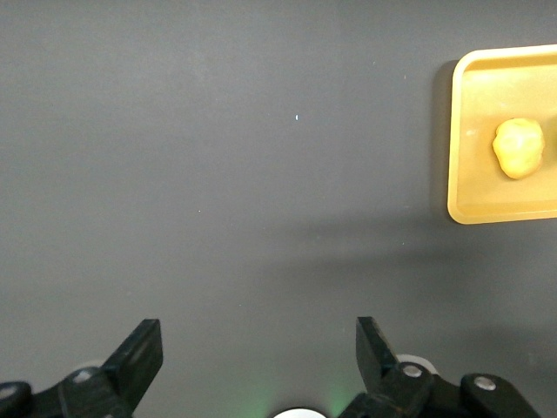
1. depth from camera for point (326, 352)
[A] 14.2 cm
[B] 62.4 cm
[C] 29.7 cm
[B]
2. Depth to point (359, 268), please.
[A] 58.9 cm
[B] 125.5 cm
[A]
3. what is distance of point (353, 56) to the camera
[A] 73.6 cm
[B] 35.4 cm
[C] 51.1 cm
[C]
4. How far is point (107, 265) from where the picture was taken?
[A] 36.2 cm
[B] 57.5 cm
[B]
5. How far is point (495, 50) from me, looking through this camera?
[A] 49.2 cm
[B] 28.2 cm
[A]
